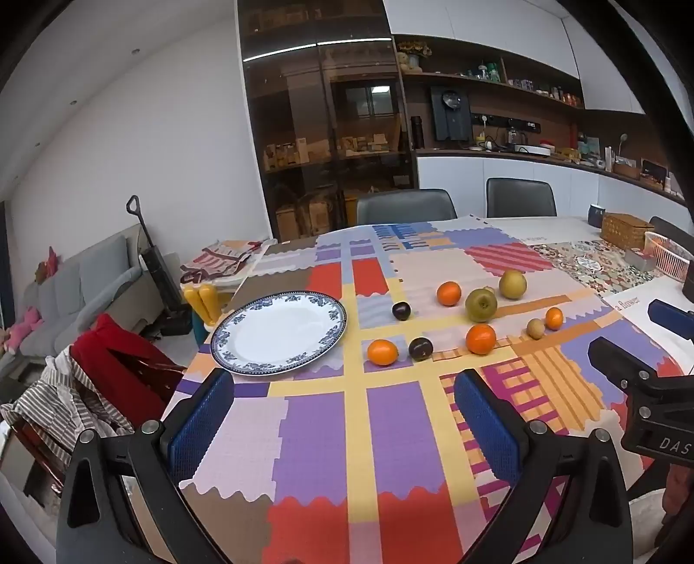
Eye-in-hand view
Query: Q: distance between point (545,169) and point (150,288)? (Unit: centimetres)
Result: Approximately 295.9 centimetres
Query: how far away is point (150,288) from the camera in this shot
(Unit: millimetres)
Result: Approximately 1742 millimetres
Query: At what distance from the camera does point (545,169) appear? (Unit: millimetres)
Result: Approximately 1164 millimetres
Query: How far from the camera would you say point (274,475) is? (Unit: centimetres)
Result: Approximately 20.3 centimetres
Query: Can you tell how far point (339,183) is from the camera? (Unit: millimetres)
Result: Approximately 1377 millimetres
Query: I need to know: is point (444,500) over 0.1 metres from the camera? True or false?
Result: True
